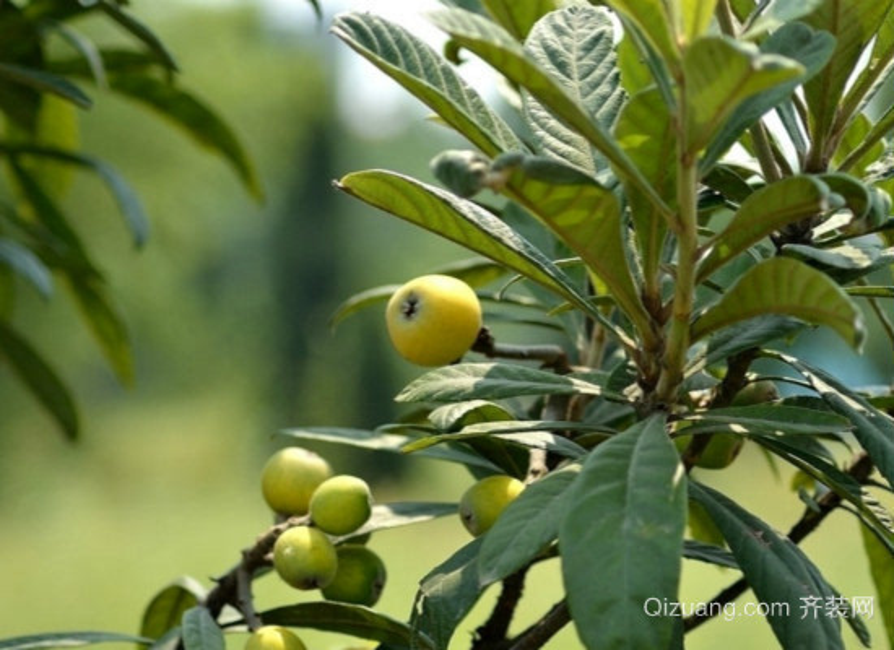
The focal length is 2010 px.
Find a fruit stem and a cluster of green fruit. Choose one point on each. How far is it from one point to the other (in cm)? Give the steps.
Fruit stem: pixel (522, 351), depth ≈ 78.9 cm
Cluster of green fruit: pixel (322, 528), depth ≈ 76.3 cm
Difference across the image ≈ 10.2 cm
Depth difference = 78.9 - 76.3 = 2.6 cm
Straight-line distance = √(difference across the image² + depth difference²) = √(10.2² + 2.6²) = 10.5 cm
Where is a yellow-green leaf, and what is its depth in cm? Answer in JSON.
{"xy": [785, 299], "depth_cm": 64.0}
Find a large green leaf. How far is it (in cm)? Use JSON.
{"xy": [459, 226], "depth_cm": 69.0}
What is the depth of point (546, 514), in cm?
64.7
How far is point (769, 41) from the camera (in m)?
0.654
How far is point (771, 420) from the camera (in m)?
0.682
